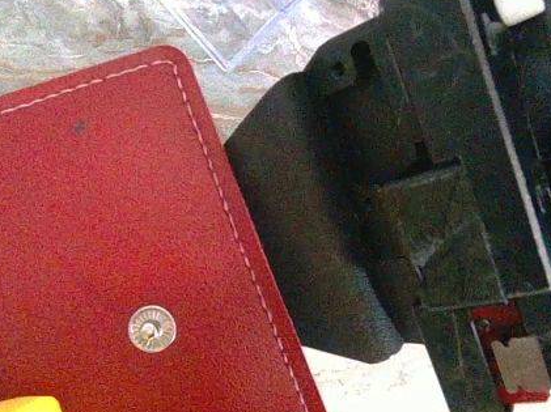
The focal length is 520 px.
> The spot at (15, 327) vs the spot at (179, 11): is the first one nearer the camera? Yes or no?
Yes.
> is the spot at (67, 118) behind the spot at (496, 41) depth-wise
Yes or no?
Yes.
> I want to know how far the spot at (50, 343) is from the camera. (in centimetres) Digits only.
10.1
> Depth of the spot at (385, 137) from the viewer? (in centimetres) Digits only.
9.0
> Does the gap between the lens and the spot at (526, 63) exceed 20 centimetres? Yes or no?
No.
